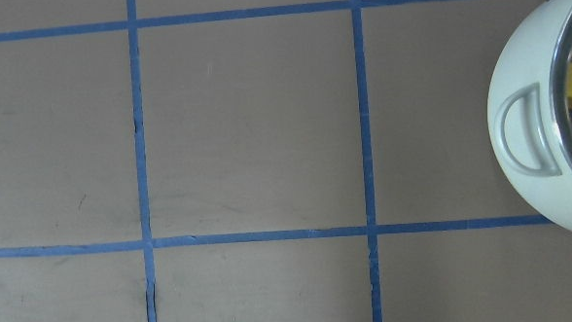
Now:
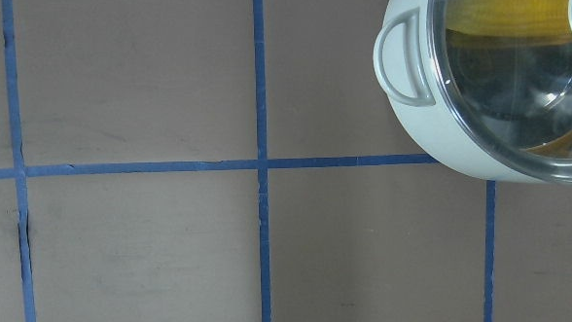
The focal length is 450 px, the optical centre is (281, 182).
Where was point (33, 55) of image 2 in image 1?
[160, 139]
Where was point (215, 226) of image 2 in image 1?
[327, 291]
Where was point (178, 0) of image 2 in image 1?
[288, 81]
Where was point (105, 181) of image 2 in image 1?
[224, 250]
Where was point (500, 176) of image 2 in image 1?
out of view
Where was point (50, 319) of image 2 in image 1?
out of view
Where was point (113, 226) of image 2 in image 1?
[231, 292]
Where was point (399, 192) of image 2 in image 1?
[512, 254]
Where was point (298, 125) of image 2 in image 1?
[405, 191]
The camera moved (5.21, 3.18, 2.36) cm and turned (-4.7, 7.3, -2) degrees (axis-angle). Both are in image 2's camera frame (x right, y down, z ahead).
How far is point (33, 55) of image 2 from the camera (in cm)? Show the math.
Same point in image 1: (160, 139)
Lens distortion: small
Corrected for the turn = (160, 139) rotated by (4.7, -7.3, 2) degrees = (96, 93)
Disparity in x = 96 − 33 = 63 px
Pixels from centre = 96 − 281 = -185 px
Depth = (focal length × move right − pixels from centre × move ahead) ÷ disparity = (450 × 5.21 − (-185) × 2.36) ÷ 63 = (2344.5 − (-436.6)) ÷ 63 = 2781.1 ÷ 63 = 44.1 cm
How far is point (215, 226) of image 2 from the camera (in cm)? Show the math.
Same point in image 1: (327, 291)
Lens distortion: small
Corrected for the turn = (327, 291) rotated by (4.7, -7.3, 2) degrees = (266, 253)
Disparity in x = 266 − 215 = 51 px
Pixels from centre = 266 − 281 = -15 px
Depth = (focal length × move right − pixels from centre × move ahead) ÷ disparity = (450 × 5.21 − (-15) × 2.36) ÷ 51 = (2344.5 − (-35.4)) ÷ 51 = 2379.9 ÷ 51 = 46.7 cm
